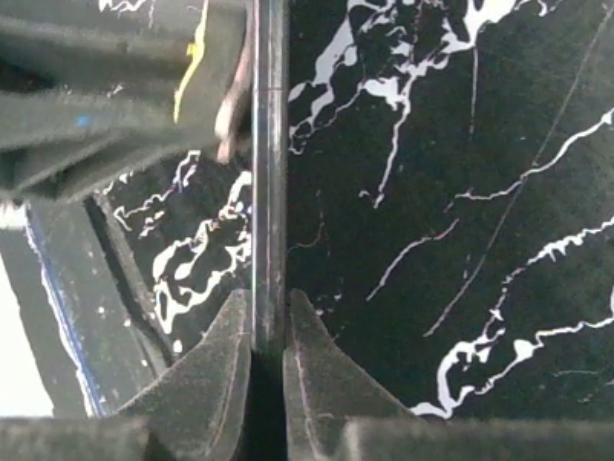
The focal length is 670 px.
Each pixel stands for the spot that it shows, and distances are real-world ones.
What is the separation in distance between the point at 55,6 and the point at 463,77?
143 millimetres

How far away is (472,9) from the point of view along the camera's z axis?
0.795 feet

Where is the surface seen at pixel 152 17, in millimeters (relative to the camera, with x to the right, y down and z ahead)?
(-88, -121, 369)

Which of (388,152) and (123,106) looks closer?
(123,106)

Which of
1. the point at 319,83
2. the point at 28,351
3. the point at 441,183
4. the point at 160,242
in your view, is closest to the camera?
the point at 441,183

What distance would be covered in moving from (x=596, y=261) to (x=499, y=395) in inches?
2.37

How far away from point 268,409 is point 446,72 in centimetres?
17.8

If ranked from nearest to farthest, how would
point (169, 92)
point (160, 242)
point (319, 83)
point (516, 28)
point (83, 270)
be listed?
point (169, 92)
point (516, 28)
point (319, 83)
point (160, 242)
point (83, 270)

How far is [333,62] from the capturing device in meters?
0.286

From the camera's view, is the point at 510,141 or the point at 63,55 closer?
the point at 63,55

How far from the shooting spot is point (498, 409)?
24.3 centimetres

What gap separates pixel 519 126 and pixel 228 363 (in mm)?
169

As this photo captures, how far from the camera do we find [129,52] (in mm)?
196

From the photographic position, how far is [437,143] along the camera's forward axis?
25.4 cm

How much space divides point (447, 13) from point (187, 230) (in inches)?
7.01

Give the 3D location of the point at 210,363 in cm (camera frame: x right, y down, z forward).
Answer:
(-1.4, 2.0, 9.8)

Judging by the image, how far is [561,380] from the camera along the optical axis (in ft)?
0.748

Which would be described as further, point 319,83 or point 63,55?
point 319,83

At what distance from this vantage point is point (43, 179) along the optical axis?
22.6cm

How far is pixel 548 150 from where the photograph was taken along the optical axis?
0.744 ft

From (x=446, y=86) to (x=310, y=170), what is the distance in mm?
74

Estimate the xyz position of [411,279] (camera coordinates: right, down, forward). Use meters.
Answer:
(0.041, 0.019, 0.265)

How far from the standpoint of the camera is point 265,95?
10.8 centimetres
